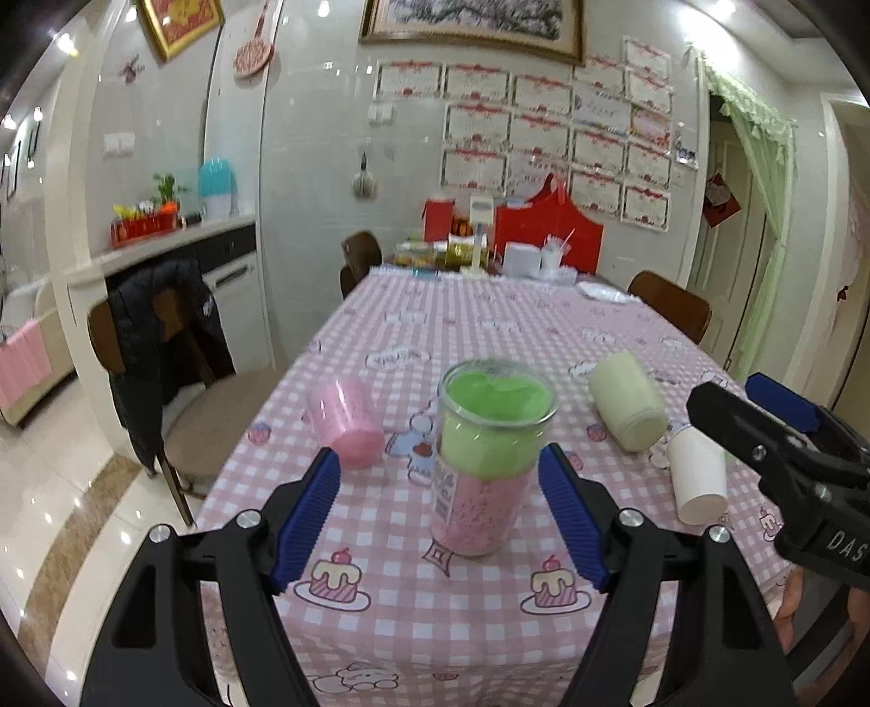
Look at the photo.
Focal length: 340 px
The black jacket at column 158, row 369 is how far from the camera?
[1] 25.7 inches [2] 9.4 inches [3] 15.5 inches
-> [1]
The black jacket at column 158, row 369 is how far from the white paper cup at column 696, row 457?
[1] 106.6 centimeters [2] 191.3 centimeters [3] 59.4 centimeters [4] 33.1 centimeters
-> [1]
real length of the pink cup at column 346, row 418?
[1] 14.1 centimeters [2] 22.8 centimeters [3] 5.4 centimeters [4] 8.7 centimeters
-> [4]
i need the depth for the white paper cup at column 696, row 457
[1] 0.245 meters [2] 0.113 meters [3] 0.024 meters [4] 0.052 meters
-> [1]
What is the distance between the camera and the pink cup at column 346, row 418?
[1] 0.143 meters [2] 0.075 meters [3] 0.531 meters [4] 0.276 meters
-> [4]
